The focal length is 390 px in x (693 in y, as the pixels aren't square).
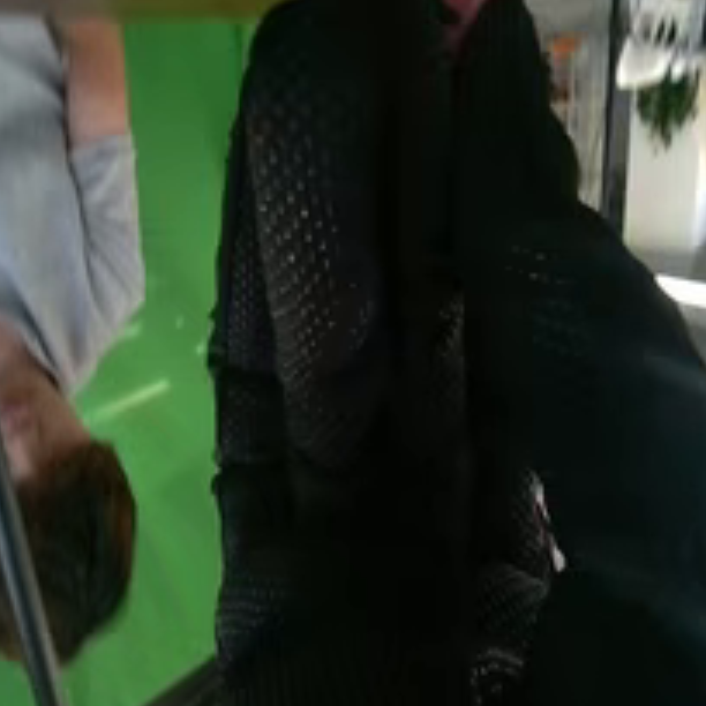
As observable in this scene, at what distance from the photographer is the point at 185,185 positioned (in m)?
1.208

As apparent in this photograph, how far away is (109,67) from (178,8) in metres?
0.490

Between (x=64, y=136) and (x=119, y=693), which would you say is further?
(x=119, y=693)

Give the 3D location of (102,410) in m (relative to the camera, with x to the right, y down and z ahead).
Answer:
(-0.705, 0.091, 1.127)

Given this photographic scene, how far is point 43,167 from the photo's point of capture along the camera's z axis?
2.181 feet

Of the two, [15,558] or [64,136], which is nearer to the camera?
[15,558]

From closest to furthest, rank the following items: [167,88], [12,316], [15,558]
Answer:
[15,558], [12,316], [167,88]

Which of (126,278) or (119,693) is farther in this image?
(119,693)

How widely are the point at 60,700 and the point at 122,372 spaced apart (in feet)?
2.808

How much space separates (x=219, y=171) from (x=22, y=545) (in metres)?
1.018

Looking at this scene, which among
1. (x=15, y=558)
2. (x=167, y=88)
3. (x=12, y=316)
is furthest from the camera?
(x=167, y=88)

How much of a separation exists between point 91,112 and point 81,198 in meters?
0.088

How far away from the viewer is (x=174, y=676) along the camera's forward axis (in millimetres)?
1366

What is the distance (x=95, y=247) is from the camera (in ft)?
2.402

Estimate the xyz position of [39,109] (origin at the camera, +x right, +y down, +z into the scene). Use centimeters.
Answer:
(-51.1, -22.4, 65.8)

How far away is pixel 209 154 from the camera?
125.4 cm

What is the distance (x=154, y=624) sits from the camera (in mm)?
1300

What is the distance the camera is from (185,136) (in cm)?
119.6

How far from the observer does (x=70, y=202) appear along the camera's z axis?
70.1 cm

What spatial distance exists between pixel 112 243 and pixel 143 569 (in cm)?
74.1

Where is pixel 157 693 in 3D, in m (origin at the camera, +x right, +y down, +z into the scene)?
(-0.657, 0.647, 1.337)

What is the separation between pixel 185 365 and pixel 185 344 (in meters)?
0.038

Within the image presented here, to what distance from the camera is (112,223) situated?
2.444ft
